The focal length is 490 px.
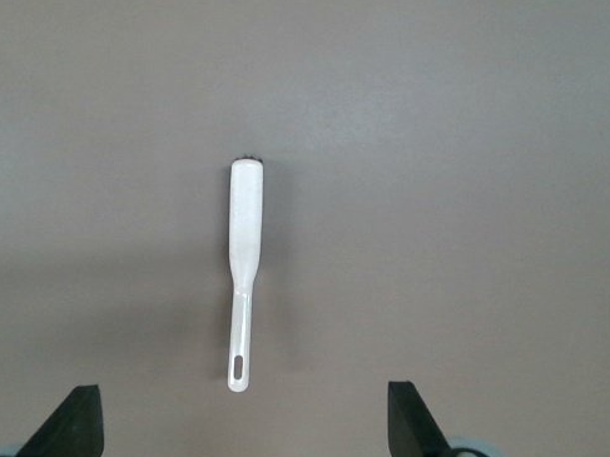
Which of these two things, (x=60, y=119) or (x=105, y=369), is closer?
(x=60, y=119)

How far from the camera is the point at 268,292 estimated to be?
2.096 feet

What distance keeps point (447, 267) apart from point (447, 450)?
1.796 feet

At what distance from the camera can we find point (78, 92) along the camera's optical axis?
595mm

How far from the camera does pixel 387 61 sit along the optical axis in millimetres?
614

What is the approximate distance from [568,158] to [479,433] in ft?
1.270

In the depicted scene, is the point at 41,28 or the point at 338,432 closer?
the point at 41,28

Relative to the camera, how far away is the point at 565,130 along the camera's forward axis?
0.638 meters

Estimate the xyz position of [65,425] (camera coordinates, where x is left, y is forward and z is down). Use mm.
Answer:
(62, 122, 51)

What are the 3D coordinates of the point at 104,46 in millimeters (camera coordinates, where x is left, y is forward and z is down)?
(253, 590, -229)

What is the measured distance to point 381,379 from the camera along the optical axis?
66.1 cm

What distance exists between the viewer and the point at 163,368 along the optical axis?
64.1 cm

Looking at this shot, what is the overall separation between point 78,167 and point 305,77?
313 millimetres

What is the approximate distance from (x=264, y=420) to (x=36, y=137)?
479 millimetres

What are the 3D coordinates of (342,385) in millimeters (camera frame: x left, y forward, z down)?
(-50, 659, 210)

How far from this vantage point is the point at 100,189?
611 millimetres

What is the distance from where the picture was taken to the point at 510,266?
2.145 ft

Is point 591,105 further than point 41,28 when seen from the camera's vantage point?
Yes

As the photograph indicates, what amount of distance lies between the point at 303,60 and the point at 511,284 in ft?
1.311

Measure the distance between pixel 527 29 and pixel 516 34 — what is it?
0.051ft

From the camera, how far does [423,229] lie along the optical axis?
2.105 ft
